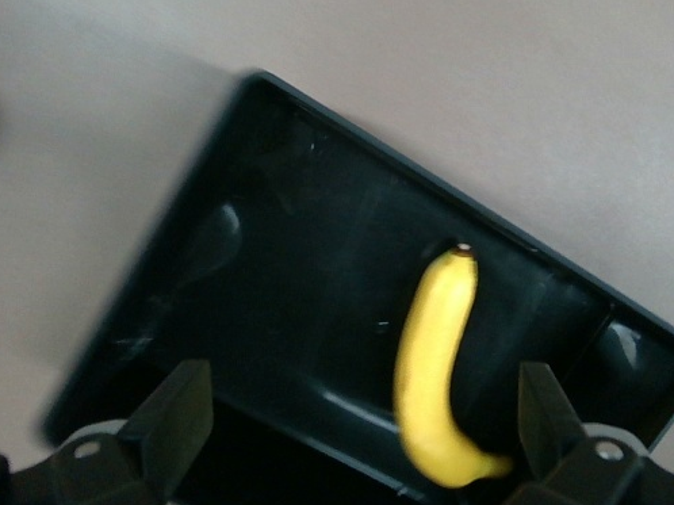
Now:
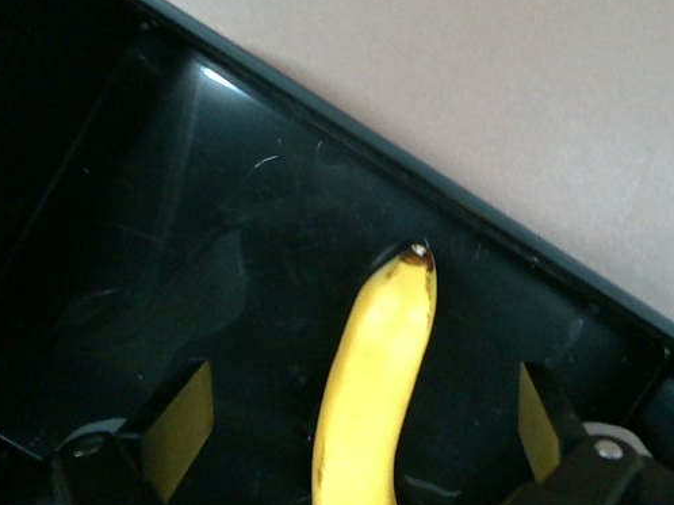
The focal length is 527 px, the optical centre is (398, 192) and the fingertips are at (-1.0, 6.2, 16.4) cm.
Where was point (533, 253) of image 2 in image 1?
[531, 246]
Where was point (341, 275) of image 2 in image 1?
[410, 262]
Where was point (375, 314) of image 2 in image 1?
[438, 288]
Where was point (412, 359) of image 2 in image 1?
[462, 314]
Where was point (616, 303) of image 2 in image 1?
[581, 277]
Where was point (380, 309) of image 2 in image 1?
[442, 285]
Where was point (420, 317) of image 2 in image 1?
[466, 289]
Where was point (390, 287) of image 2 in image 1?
[448, 271]
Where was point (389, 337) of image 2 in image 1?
[449, 302]
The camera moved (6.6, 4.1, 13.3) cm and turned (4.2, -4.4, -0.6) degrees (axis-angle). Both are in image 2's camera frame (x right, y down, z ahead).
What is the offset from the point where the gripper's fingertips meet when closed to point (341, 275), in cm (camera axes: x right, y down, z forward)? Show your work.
Same point in image 1: (410, 262)
Lens distortion: small
Corrected for the turn = (410, 262) rotated by (-4.2, 4.4, 0.6) degrees = (450, 303)
Shift in x = 450 - 341 = 109 px
Pixels from centre = 450 - 398 = 52 px
Depth = (focal length × move right - pixels from centre × move ahead) / shift = (527 × 6.6 - 52 × 13.3) / 109 = (3478.2 - 691.6) / 109 = 2786.6 / 109 = 25.6 cm
Right of the camera = (x - centre x) × depth / focal length = (341 - 398) × 25.6 / 527 = -2.8 cm
Down from the camera = (y - centre y) × depth / focal length = (275 - 192) × 25.6 / 527 = 4.0 cm
Offset = (right, down, depth) - fingertips = (-2.8, 4.0, 25.6) - (-1.0, 6.2, 16.4) = (-1.8, -2.2, 9.2) cm
Would closing now pinch that exact spot? no
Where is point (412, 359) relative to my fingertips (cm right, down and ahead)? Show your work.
Same point in image 1: (462, 314)
Lens distortion: small
Corrected for the turn = (462, 314) rotated by (-4.2, 4.4, 0.6) degrees = (504, 358)
Shift in x = 504 - 412 = 92 px
Pixels from centre = 504 - 398 = 106 px
Depth = (focal length × move right - pixels from centre × move ahead) / shift = (527 × 6.6 - 106 × 13.3) / 92 = (3478.2 - 1409.8) / 92 = 2068.4 / 92 = 22.5 cm
Right of the camera = (x - centre x) × depth / focal length = (412 - 398) × 22.5 / 527 = 0.6 cm
Down from the camera = (y - centre y) × depth / focal length = (359 - 192) × 22.5 / 527 = 7.1 cm
Offset = (right, down, depth) - fingertips = (0.6, 7.1, 22.5) - (-1.0, 6.2, 16.4) = (1.6, 0.9, 6.1) cm
Would closing now pinch that exact spot? no
